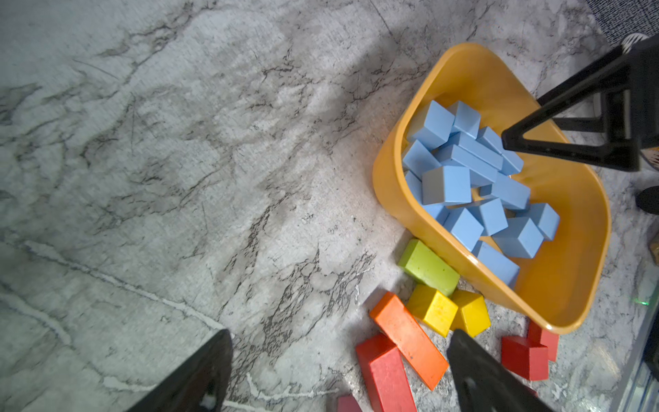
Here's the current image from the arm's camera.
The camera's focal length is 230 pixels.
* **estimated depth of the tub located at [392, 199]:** 0.188 metres.
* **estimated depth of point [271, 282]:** 0.187 metres.
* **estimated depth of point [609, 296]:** 0.325 metres.
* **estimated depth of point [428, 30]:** 0.263 metres.
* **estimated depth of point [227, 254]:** 0.178 metres.
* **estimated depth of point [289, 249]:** 0.193 metres.
